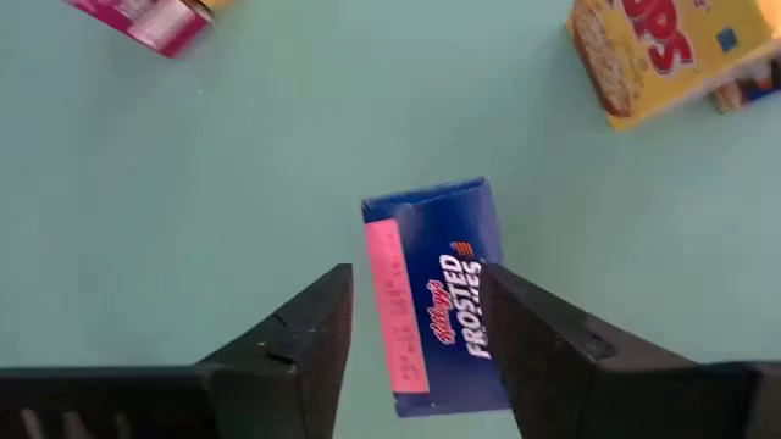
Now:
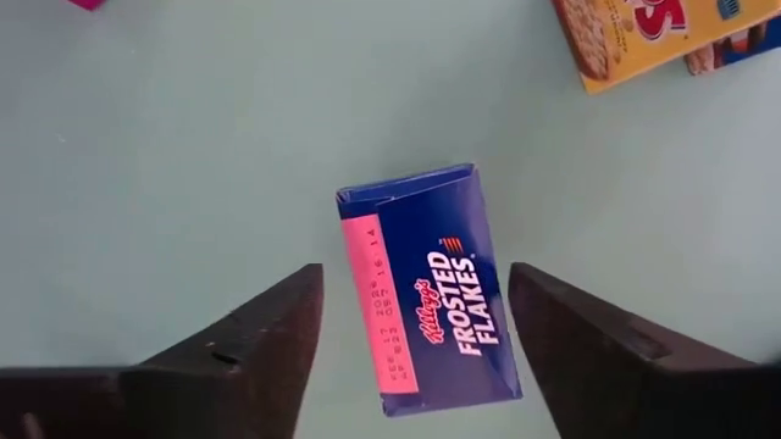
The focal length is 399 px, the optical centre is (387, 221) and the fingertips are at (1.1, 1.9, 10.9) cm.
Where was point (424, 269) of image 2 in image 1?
[436, 271]
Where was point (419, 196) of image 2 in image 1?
[433, 203]
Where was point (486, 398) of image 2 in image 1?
[493, 401]
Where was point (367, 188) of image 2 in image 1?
[389, 196]
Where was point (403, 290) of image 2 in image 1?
[417, 291]
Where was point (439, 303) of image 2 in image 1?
[450, 303]
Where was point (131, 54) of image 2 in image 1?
[199, 94]
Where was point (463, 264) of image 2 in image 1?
[473, 267]
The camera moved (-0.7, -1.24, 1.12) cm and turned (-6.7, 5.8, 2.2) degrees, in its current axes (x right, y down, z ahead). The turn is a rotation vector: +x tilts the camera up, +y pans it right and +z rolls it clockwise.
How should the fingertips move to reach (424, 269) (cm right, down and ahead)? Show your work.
In image 1: (436, 271)
Lens distortion: small
With the camera's turn undone = (436, 271) rotated by (6.7, -5.8, -2.2) degrees = (396, 223)
Disparity in y = 223 - 269 = -46 px
Pixels from centre = 223 - 221 = 2 px
Depth = (focal length · move down - pixels from centre · move ahead) / disparity = (399 · (-1.24) - 2 · 1.12) / (-46) = (-494.76 - 2.24) / (-46) = -497 / (-46) = 10.8 cm
Right of the camera = (x - centre x) · depth / focal length = (424 - 387) · 10.8 / 399 = 1.0 cm
Down from the camera = (y - centre y) · depth / focal length = (269 - 221) · 10.8 / 399 = 1.3 cm
Offset = (right, down, depth) - fingertips = (1.0, 1.3, 10.8) - (1.1, 1.9, 10.9) = (-0.1, -0.6, -0.1) cm
Would the fingertips close on that exact spot? yes
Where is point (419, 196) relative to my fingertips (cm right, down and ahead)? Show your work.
In image 1: (433, 203)
Lens distortion: small
With the camera's turn undone = (433, 203) rotated by (6.7, -5.8, -2.2) degrees = (391, 155)
Disparity in y = 155 - 196 = -41 px
Pixels from centre = 155 - 221 = -66 px
Depth = (focal length · move down - pixels from centre · move ahead) / disparity = (399 · (-1.24) - (-66) · 1.12) / (-41) = (-494.76 - (-73.92)) / (-41) = -420.84 / (-41) = 10.3 cm
Right of the camera = (x - centre x) · depth / focal length = (419 - 387) · 10.3 / 399 = 0.8 cm
Down from the camera = (y - centre y) · depth / focal length = (196 - 221) · 10.3 / 399 = -0.6 cm
Offset = (right, down, depth) - fingertips = (0.8, -0.6, 10.3) - (1.1, 1.9, 10.9) = (-0.3, -2.5, -0.6) cm
Would the fingertips close on that exact spot? no
